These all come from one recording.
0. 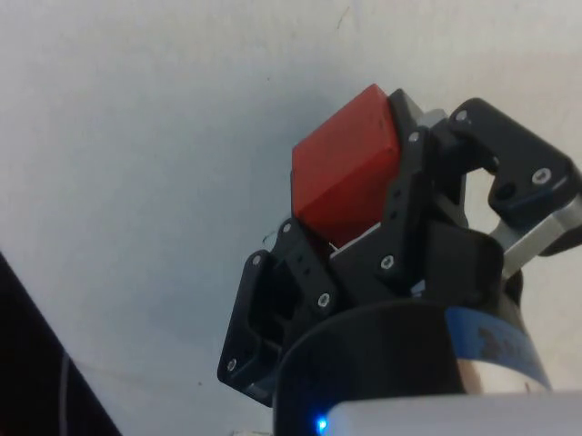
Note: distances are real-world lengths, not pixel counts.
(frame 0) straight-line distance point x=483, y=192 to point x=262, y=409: 0.33 m
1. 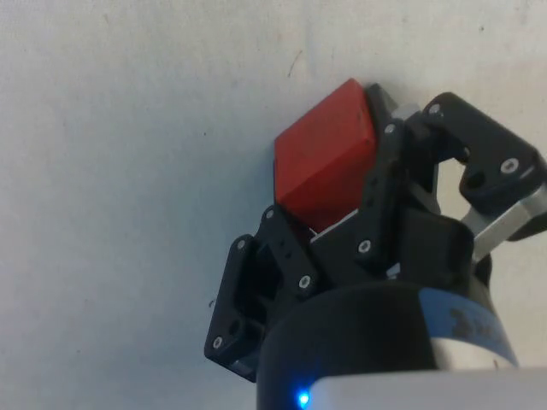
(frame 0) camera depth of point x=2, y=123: 0.38 m
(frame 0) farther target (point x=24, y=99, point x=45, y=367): point x=45, y=367
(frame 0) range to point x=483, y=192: 0.38 m
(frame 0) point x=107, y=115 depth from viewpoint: 0.37 m
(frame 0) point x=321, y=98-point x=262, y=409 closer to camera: point x=321, y=98
